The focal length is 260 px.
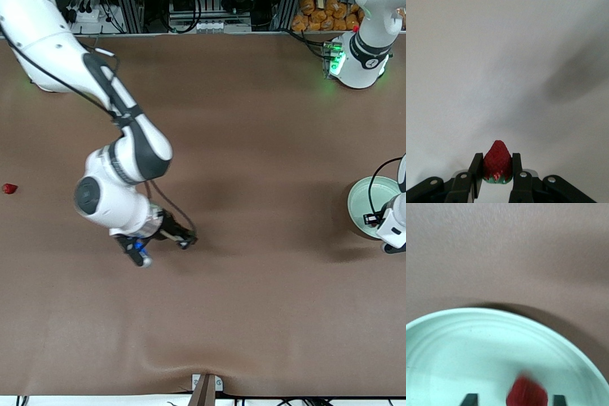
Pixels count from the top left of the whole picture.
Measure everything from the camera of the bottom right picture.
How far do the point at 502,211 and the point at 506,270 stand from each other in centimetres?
3.8

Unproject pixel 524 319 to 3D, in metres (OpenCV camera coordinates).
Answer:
(0.011, 0.009, 0.158)

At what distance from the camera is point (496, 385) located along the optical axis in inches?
7.91

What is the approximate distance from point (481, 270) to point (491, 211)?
0.129ft

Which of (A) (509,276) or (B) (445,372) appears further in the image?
(B) (445,372)

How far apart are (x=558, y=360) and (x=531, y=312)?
40 millimetres

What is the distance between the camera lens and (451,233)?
18.0cm

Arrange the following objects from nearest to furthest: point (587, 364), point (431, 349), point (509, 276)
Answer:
1. point (587, 364)
2. point (509, 276)
3. point (431, 349)

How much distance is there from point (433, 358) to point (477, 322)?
0.054 m

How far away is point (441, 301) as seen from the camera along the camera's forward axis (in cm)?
19.7

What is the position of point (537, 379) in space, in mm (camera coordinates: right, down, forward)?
(22, 57, 189)

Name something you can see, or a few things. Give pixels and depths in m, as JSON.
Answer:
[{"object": "blurred strawberry", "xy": [527, 400], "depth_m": 0.155}, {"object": "plate", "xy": [430, 358], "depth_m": 0.206}]

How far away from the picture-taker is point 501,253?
0.175 m

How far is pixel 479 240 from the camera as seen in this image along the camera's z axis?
0.177 meters

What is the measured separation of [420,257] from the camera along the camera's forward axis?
190 mm

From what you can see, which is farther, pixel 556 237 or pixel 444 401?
pixel 444 401

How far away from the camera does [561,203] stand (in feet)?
0.518

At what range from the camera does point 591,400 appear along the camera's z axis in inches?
7.05
